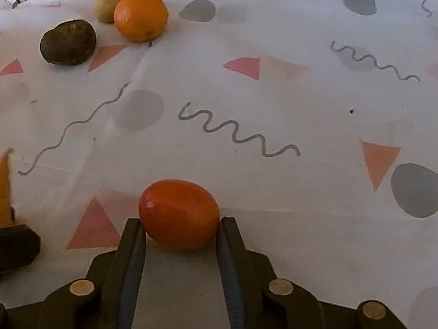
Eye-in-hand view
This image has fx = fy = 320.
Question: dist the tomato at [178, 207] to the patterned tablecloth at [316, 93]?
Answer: roughly 11.1 cm

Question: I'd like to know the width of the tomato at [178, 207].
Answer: roughly 3.0 cm

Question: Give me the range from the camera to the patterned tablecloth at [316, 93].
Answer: roughly 16.9 cm

